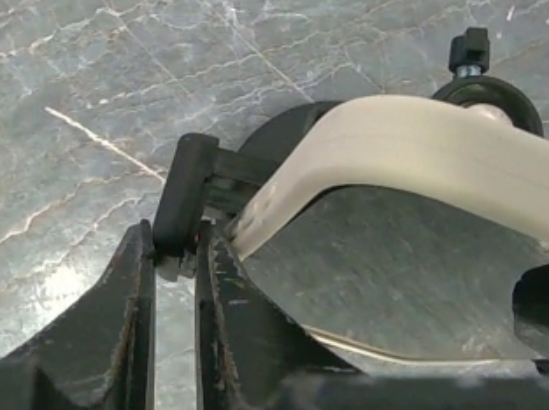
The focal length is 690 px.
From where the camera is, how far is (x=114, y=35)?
1.075ft

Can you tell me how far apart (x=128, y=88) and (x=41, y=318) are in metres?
0.117

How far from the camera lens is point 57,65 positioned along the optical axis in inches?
12.74

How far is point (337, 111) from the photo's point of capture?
0.089 meters

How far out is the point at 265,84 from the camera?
334mm

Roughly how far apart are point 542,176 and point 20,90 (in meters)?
0.290

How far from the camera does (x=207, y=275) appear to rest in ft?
0.375

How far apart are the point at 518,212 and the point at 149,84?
26.9 cm

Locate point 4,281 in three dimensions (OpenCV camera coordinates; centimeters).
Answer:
(-12.8, 3.6, 31.5)

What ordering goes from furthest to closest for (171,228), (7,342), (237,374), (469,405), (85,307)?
(7,342), (171,228), (85,307), (237,374), (469,405)

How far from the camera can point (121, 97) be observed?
1.070ft

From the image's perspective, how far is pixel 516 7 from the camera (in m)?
0.351

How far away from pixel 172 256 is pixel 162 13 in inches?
9.09

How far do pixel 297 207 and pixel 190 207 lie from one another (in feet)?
0.121

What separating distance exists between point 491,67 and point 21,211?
23.9 centimetres

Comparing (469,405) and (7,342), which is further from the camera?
(7,342)

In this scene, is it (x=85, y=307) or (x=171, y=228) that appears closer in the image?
(x=85, y=307)

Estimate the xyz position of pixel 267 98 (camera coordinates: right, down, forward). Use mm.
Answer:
(-4, -52, 334)

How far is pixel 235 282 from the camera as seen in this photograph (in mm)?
110

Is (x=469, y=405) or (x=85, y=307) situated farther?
(x=85, y=307)

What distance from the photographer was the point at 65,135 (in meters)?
0.322

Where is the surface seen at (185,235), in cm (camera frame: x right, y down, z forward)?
(-1.7, 0.6, 12.9)

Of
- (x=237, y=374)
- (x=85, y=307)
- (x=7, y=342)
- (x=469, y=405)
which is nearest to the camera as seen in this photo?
(x=469, y=405)
